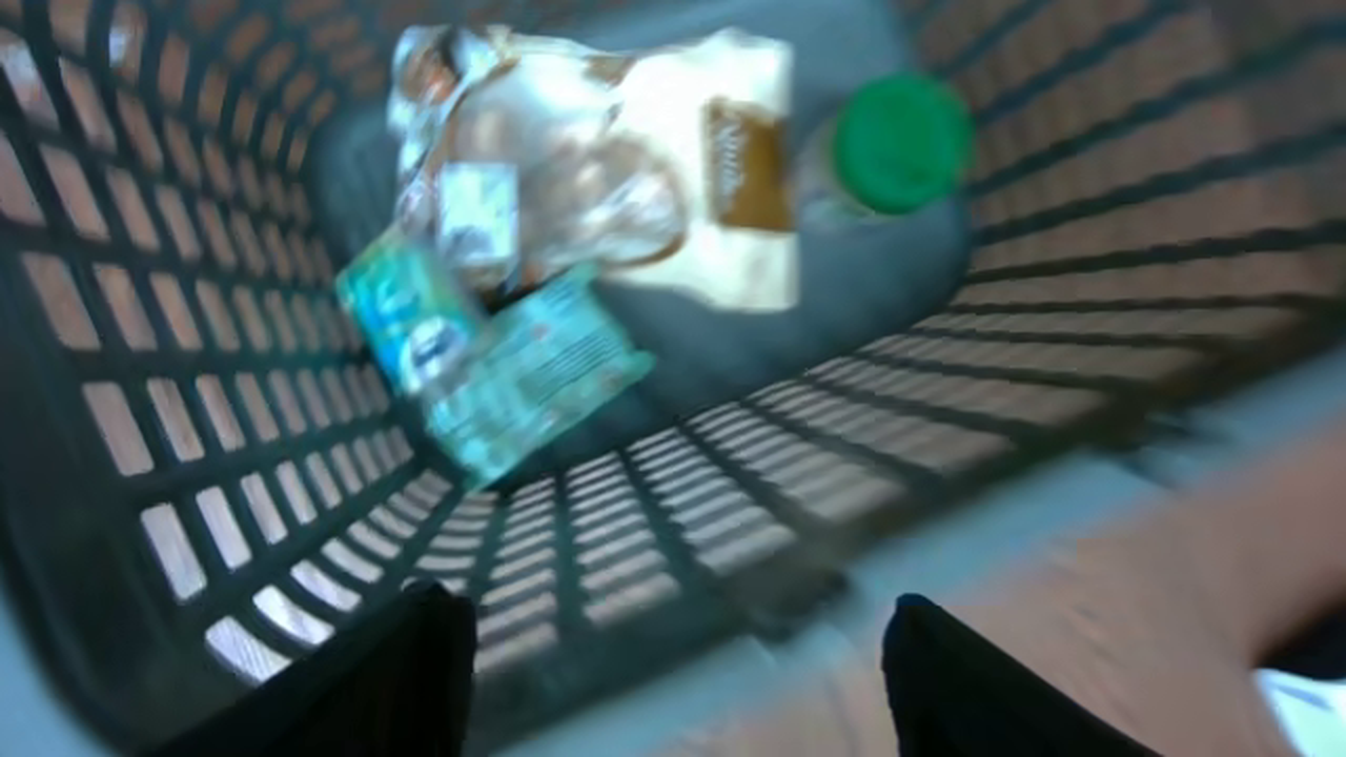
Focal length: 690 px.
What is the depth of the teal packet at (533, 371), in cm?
37.8
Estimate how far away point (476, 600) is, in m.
0.233
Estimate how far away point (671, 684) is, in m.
0.152
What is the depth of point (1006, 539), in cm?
17.1
